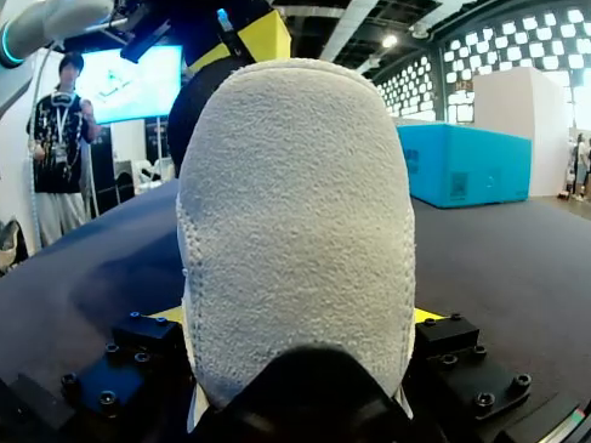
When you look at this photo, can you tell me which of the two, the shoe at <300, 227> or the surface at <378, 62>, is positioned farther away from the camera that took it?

the surface at <378, 62>

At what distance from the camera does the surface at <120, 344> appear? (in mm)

approximately 68 mm

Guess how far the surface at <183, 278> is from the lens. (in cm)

approximately 20.4 cm

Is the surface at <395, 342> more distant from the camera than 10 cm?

no

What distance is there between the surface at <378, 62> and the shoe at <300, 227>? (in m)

approximately 7.992 m

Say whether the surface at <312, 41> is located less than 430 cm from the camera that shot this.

no

